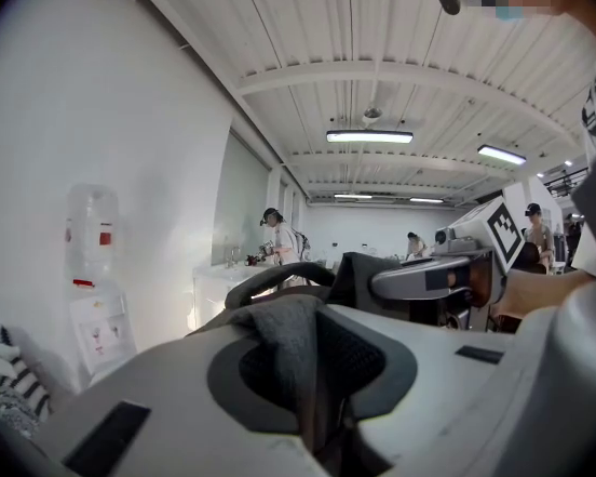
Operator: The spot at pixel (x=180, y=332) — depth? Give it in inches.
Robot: approximately 45.8 in
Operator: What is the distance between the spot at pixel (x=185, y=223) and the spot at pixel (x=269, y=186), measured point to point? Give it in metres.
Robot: approximately 2.222 m
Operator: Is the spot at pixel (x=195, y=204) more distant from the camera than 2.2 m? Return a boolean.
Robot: false
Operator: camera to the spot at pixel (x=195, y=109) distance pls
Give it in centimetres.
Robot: approximately 110.5 cm
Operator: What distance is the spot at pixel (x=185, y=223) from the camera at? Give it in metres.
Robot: approximately 1.233 m
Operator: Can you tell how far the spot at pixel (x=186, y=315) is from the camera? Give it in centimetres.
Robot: approximately 123.9 cm
